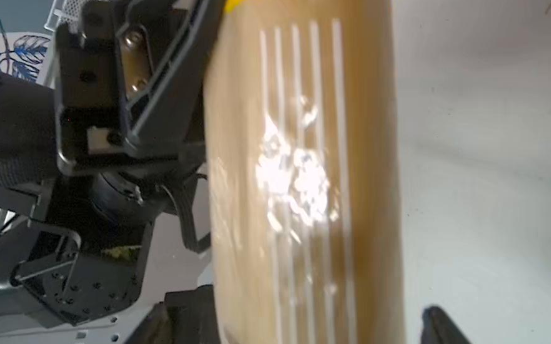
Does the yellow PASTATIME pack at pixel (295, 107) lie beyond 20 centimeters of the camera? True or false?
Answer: False.
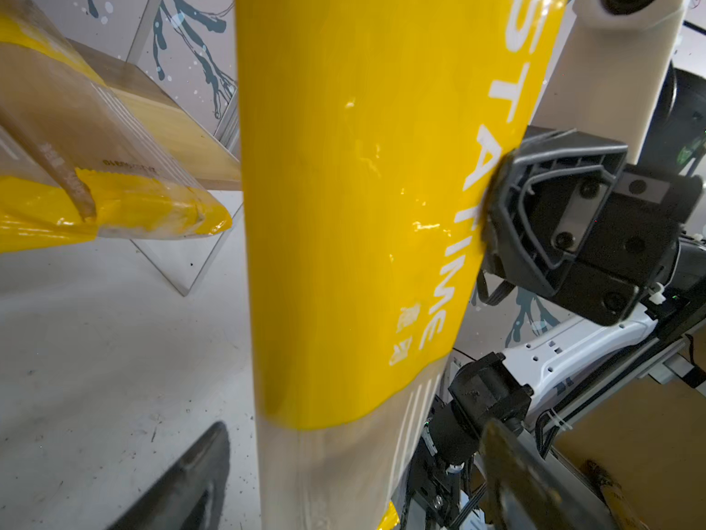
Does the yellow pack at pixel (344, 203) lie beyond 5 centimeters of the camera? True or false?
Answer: True.
